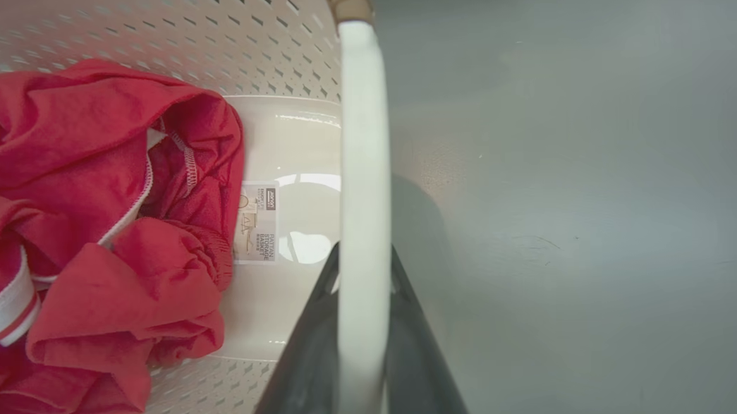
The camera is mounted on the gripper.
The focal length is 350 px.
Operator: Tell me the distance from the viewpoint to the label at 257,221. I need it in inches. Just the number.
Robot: 9.6
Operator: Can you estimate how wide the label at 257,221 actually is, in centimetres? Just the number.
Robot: 2.6
